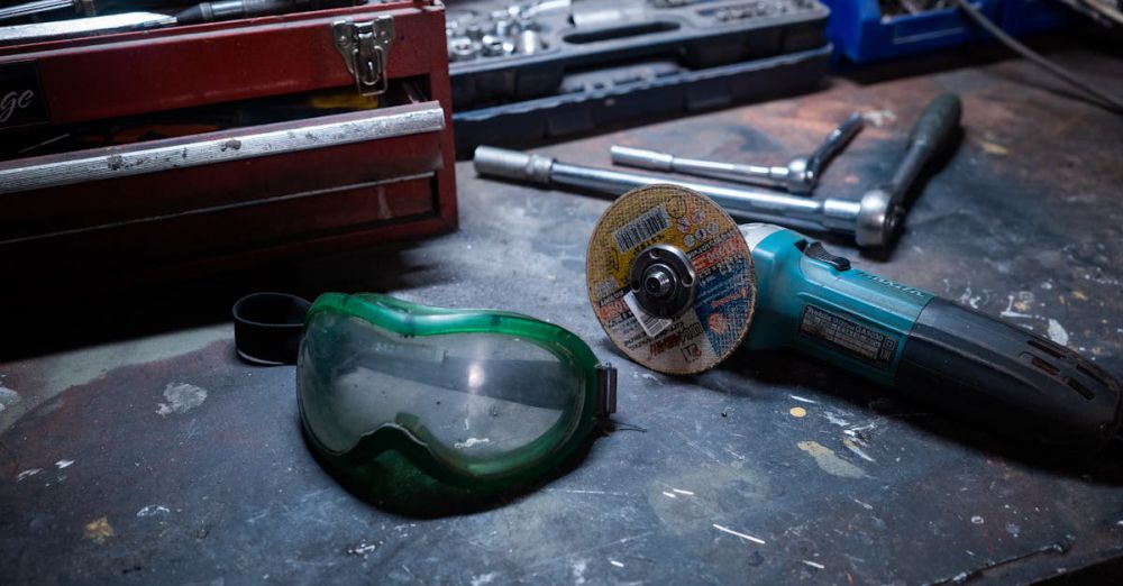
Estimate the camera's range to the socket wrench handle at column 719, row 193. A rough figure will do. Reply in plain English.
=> The depth is 38 inches.
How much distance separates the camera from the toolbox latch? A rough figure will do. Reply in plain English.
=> About 34 inches from the camera.
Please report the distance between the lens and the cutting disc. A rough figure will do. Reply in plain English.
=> The cutting disc sits about 31 inches away.
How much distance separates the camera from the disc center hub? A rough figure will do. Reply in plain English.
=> I'd say 31 inches.
